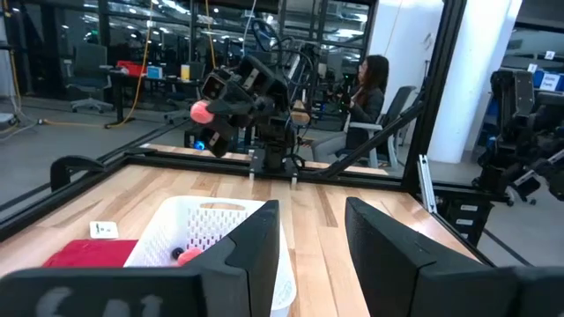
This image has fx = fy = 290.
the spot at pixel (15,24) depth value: 4.03 m.
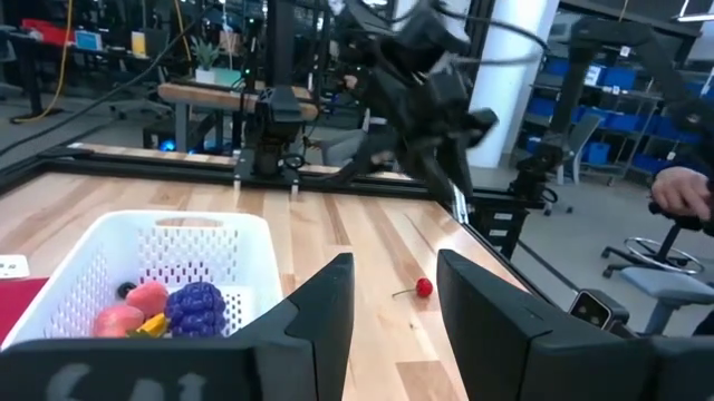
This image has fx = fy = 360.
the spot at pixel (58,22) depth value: 3.81 m.
